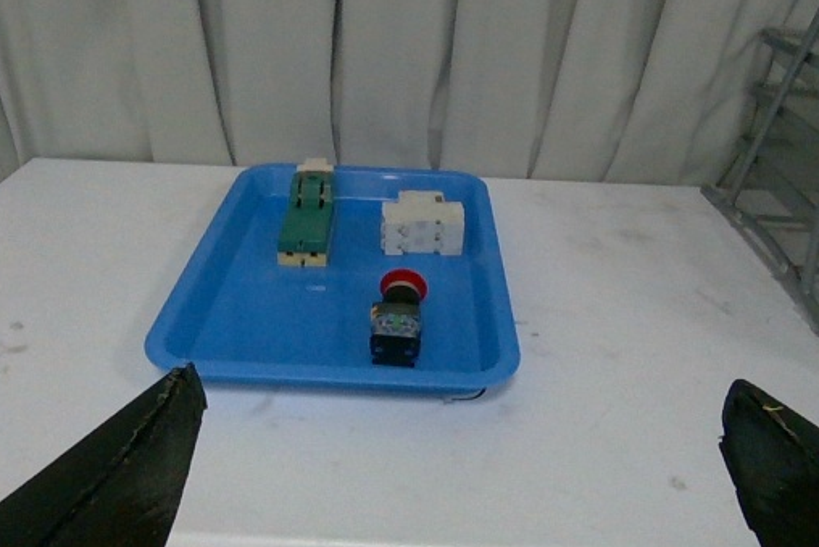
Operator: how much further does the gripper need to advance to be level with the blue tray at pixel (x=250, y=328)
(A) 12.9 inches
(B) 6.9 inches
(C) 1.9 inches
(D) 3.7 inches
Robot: (A) 12.9 inches
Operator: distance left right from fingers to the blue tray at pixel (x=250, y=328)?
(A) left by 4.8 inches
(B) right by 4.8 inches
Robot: (A) left by 4.8 inches
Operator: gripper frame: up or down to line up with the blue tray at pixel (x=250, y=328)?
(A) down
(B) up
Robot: (A) down
